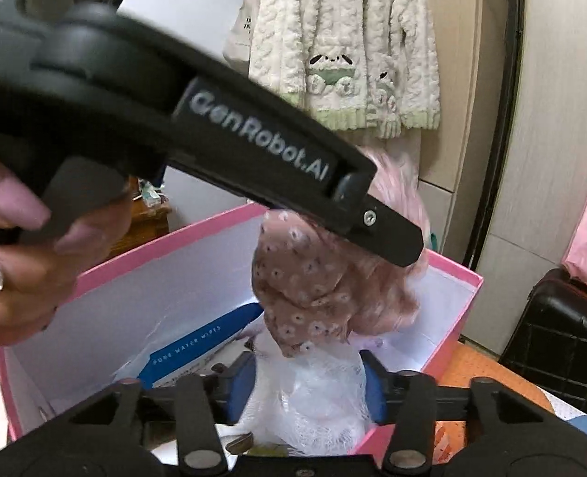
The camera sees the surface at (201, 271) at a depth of 296 mm.
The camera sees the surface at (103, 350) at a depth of 240 mm.
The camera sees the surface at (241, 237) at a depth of 319 mm.
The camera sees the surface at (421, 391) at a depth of 81 mm.
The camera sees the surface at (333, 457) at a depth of 55 mm.
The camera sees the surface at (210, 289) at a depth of 311 mm.
